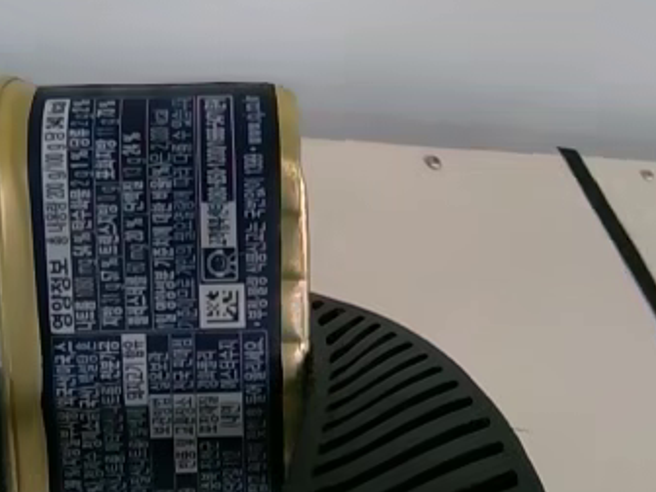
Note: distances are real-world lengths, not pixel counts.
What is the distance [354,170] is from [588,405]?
24.1 centimetres

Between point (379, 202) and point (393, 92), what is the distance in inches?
5.19

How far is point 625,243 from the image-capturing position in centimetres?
69.7

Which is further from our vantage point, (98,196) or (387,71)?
(387,71)

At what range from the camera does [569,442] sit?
53.7 centimetres

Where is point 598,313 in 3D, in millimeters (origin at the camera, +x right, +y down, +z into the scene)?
(209, 54, 628)

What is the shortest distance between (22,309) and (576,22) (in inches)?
25.90

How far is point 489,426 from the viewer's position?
0.098 metres

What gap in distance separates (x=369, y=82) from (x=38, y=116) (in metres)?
0.576

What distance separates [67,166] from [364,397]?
0.173ft

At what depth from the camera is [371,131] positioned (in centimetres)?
71.0

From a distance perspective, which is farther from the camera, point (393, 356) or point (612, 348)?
point (612, 348)

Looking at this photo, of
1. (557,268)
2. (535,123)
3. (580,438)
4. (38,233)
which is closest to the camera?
(38,233)

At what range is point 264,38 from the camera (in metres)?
0.594

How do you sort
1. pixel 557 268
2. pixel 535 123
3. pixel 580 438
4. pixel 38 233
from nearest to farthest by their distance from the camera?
1. pixel 38 233
2. pixel 580 438
3. pixel 557 268
4. pixel 535 123

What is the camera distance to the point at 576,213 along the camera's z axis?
69.4 centimetres

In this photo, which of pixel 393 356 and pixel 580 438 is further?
pixel 580 438

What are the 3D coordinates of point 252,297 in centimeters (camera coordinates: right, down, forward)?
(-1.1, 0.8, 11.1)

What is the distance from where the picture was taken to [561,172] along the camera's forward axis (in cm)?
71.9

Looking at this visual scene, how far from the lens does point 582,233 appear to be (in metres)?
0.681

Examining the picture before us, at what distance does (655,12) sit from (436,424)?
68.9 centimetres

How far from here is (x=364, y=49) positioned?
0.636 m

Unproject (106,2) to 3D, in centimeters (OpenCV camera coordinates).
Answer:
(-15.6, -17.2, 53.0)
